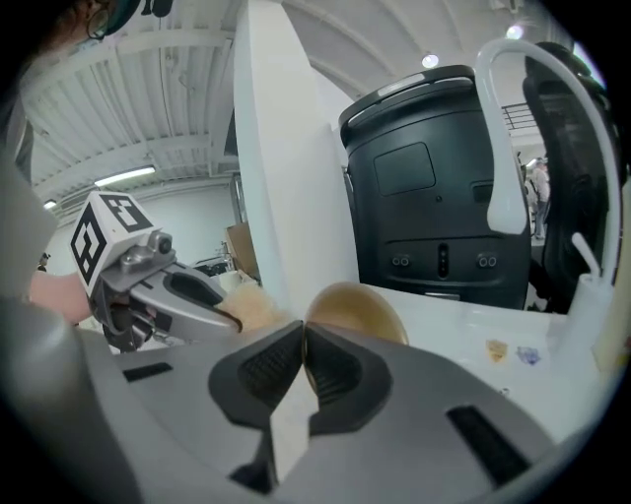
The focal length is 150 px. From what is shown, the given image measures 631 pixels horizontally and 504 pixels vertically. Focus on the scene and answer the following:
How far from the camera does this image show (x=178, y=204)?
270.2 centimetres

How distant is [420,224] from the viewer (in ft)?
1.084

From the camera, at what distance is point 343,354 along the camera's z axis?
0.069 m

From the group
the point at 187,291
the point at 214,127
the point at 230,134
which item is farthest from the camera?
the point at 230,134

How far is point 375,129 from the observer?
345 mm

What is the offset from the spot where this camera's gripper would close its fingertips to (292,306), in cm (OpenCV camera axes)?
(-2.9, 7.1, 20.7)

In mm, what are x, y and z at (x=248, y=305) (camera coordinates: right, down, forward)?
(-56, 53, 130)

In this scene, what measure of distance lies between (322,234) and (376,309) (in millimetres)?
245

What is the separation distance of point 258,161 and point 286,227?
0.510 feet

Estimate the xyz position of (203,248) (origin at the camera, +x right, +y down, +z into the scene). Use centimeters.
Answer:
(-240.5, -3.5, 299.9)

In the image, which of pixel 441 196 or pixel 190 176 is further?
pixel 190 176

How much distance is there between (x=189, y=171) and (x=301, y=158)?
12.625 ft

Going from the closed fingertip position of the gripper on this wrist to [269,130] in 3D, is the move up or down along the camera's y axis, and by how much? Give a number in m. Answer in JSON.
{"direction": "up", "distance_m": 0.321}

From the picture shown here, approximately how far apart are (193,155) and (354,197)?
3291 mm

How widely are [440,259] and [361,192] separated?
302 mm

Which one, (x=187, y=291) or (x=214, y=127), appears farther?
(x=214, y=127)

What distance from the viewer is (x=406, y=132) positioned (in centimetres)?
29.0

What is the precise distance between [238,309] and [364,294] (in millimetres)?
123

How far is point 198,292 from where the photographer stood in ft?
0.485

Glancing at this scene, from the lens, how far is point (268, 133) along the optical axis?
274mm

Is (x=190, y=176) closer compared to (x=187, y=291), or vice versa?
(x=187, y=291)

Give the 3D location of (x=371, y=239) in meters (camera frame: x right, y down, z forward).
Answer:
(0.200, -0.033, 0.454)

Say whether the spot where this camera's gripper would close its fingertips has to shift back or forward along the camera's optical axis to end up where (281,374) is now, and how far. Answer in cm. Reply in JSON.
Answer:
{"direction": "back", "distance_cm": 2.5}

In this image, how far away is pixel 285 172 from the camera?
30.0 cm

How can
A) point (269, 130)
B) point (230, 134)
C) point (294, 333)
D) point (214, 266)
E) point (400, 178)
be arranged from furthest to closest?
point (230, 134), point (214, 266), point (400, 178), point (269, 130), point (294, 333)

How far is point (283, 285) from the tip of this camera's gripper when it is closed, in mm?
213

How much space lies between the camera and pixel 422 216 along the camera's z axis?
0.322 meters
